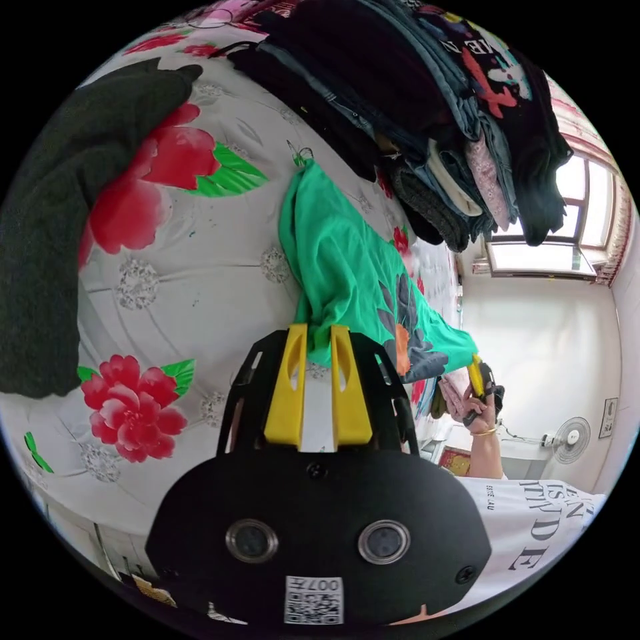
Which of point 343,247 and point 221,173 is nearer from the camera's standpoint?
point 221,173

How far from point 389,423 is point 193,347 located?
5.82 inches

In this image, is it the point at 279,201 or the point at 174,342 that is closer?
the point at 174,342

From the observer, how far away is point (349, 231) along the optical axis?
0.23 meters

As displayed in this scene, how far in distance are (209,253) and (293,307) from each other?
0.333ft

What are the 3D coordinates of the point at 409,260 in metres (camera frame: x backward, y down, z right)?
(-0.509, -0.196, 0.264)

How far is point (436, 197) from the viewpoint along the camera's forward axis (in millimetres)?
402

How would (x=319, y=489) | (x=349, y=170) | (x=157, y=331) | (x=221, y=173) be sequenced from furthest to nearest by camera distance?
(x=349, y=170), (x=221, y=173), (x=157, y=331), (x=319, y=489)

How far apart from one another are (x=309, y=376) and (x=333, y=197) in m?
0.25

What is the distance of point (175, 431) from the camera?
0.11 meters

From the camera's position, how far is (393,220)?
42.9 centimetres

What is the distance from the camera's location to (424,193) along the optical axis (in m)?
0.40

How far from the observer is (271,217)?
177mm

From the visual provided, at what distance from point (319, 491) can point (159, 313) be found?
151mm

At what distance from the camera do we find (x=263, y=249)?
0.570 feet

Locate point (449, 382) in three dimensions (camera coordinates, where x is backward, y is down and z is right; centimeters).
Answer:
(-81.1, 29.2, 65.6)

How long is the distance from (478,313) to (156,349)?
119.08 inches

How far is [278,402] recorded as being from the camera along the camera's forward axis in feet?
0.24

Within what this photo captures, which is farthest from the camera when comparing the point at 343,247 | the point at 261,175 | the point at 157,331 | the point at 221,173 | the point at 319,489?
the point at 343,247

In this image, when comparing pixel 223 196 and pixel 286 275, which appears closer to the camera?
pixel 223 196

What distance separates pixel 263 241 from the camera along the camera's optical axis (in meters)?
0.17

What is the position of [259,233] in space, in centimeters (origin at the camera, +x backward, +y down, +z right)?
(-16.9, -9.3, -6.3)

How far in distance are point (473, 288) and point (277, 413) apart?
3.08 metres
